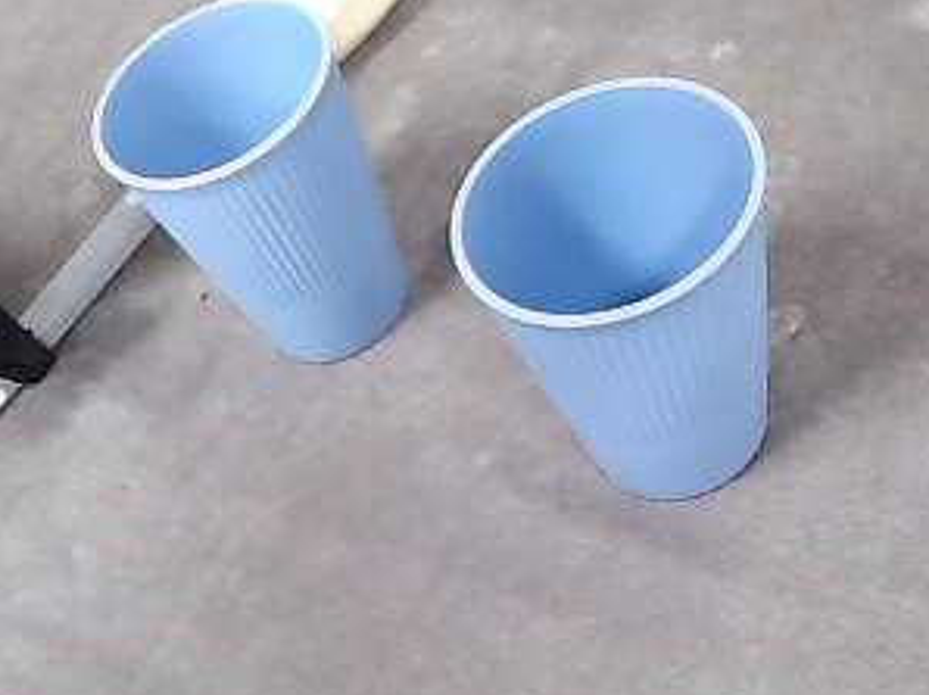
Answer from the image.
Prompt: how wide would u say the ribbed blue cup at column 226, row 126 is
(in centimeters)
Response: 7.1 centimetres wide.

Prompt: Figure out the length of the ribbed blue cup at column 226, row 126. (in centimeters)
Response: 12.1 centimetres or so.

